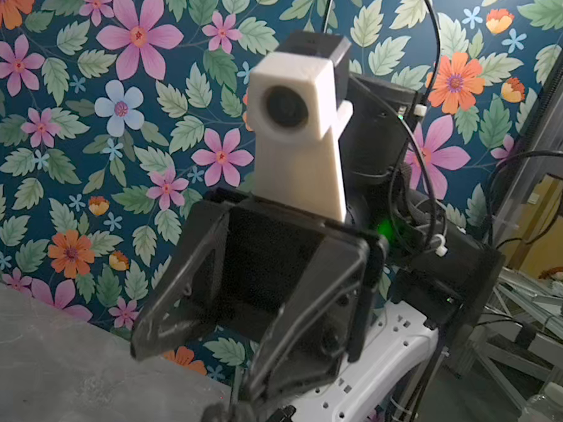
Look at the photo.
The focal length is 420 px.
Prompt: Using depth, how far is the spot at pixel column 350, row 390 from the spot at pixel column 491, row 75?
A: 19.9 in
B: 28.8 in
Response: A

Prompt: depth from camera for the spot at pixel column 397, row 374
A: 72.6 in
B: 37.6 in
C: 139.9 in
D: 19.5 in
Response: D

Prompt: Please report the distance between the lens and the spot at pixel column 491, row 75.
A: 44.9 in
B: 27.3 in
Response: B

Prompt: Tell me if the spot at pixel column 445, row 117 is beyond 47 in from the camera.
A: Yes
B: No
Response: B

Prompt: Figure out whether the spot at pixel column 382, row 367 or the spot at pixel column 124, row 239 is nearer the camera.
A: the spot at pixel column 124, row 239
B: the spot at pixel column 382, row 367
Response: B

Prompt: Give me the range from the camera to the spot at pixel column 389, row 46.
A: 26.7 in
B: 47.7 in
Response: A

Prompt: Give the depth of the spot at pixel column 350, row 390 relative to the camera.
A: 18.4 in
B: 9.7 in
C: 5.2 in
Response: A

